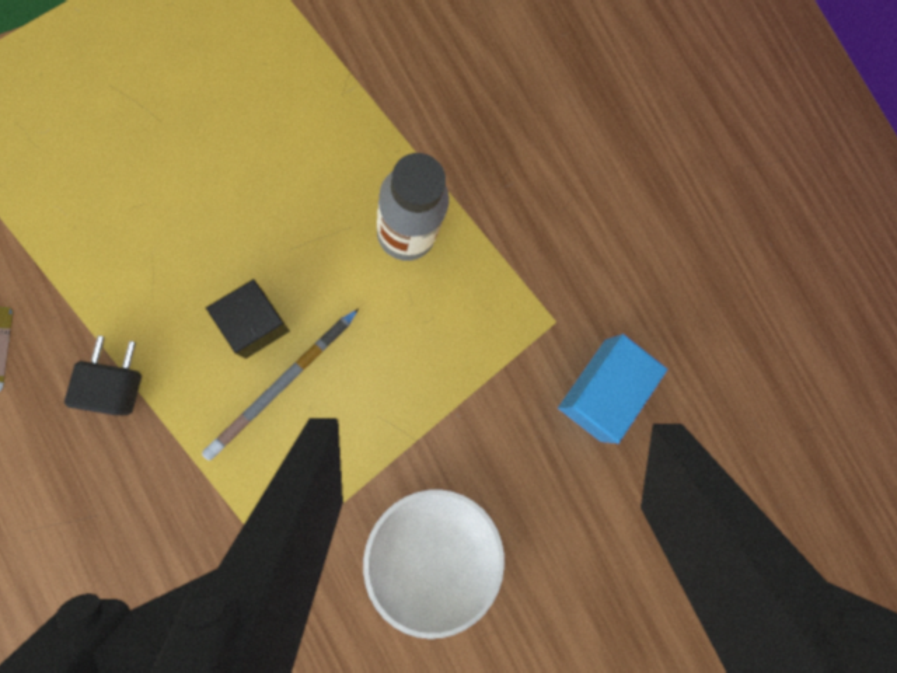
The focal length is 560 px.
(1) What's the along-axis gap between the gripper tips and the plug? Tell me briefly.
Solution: About 0.20m along the axis.
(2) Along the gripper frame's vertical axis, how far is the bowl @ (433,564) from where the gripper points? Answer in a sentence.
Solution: Moving 0.19m down aligns it.
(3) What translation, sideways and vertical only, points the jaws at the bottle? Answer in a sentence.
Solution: Shift it 0.03m left and 0.03m up.
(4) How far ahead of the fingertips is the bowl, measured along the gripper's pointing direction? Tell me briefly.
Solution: Still 0.19m.
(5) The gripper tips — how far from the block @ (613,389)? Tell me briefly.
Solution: Close to 0.27m.
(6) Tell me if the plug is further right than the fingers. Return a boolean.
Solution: false
